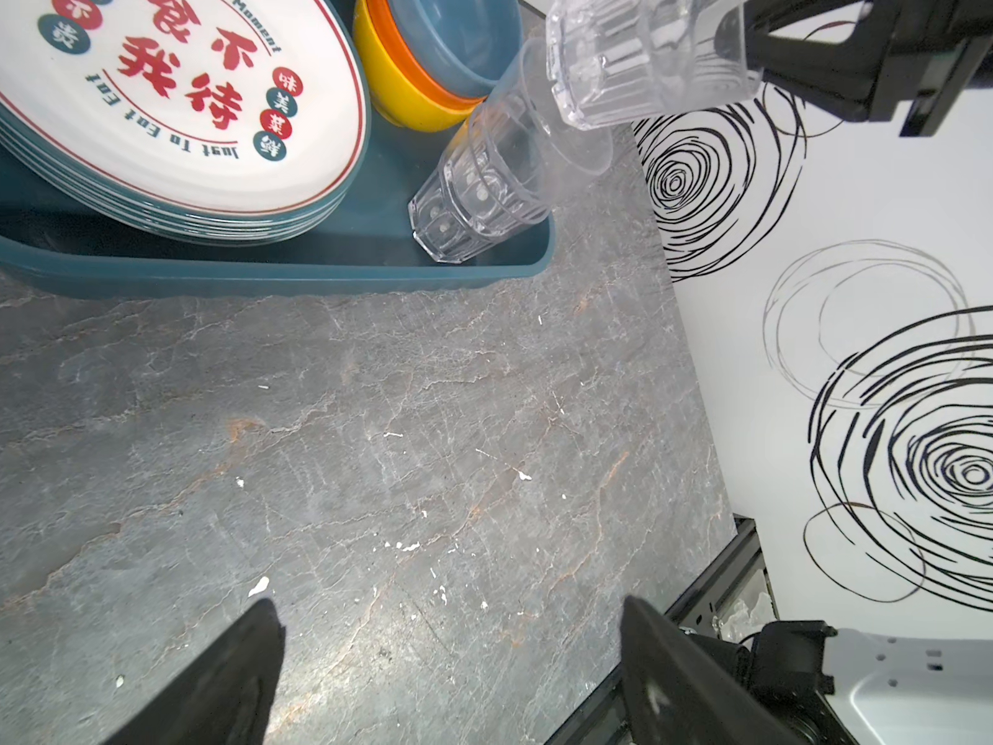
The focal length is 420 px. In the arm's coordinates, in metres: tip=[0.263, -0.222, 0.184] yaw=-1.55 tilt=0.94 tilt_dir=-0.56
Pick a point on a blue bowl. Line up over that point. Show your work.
Blue bowl: at (463, 37)
Spot straight below the gripper: (252, 552)
Offset right in the picture ~ 0.092 m
Offset up in the picture ~ 0.348 m
Picture right, in the arm's axes = (cos(yaw), sin(yaw)) = (cos(-1.55), sin(-1.55)) = (0.021, -1.000)
Picture up, in the arm's axes = (-sin(yaw), cos(yaw)) = (1.000, 0.021)
Move = offset right * picture right + offset up * picture up = 0.092 * (0.021, -1.000) + 0.348 * (1.000, 0.021) = (0.350, -0.085) m
Goal = tip + move = (0.263, -0.222) + (0.350, -0.085) = (0.613, -0.307) m
Distance to move = sqrt(0.350**2 + (-0.085)**2) = 0.360 m
Lined up already (within 0.02 m)? 0.360 >= 0.02, so no
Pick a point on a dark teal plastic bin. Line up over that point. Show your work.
Dark teal plastic bin: at (69, 267)
Spot straight below the gripper: (252, 552)
Offset right in the picture ~ -0.090 m
Offset up in the picture ~ 0.100 m
Picture right, in the arm's axes = (cos(yaw), sin(yaw)) = (cos(-1.55), sin(-1.55)) = (0.021, -1.000)
Picture up, in the arm's axes = (-sin(yaw), cos(yaw)) = (1.000, 0.021)
Move = offset right * picture right + offset up * picture up = -0.090 * (0.021, -1.000) + 0.100 * (1.000, 0.021) = (0.098, 0.092) m
Goal = tip + move = (0.263, -0.222) + (0.098, 0.092) = (0.361, -0.130) m
Distance to move = sqrt(0.098**2 + 0.092**2) = 0.134 m
Lined up already (within 0.02 m)? 0.134 >= 0.02, so no
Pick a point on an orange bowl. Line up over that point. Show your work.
Orange bowl: at (392, 40)
Spot straight below the gripper: (252, 552)
Offset right in the picture ~ 0.032 m
Offset up in the picture ~ 0.296 m
Picture right, in the arm's axes = (cos(yaw), sin(yaw)) = (cos(-1.55), sin(-1.55)) = (0.021, -1.000)
Picture up, in the arm's axes = (-sin(yaw), cos(yaw)) = (1.000, 0.021)
Move = offset right * picture right + offset up * picture up = 0.032 * (0.021, -1.000) + 0.296 * (1.000, 0.021) = (0.297, -0.026) m
Goal = tip + move = (0.263, -0.222) + (0.297, -0.026) = (0.560, -0.248) m
Distance to move = sqrt(0.297**2 + (-0.026)**2) = 0.298 m
Lined up already (within 0.02 m)? 0.298 >= 0.02, so no
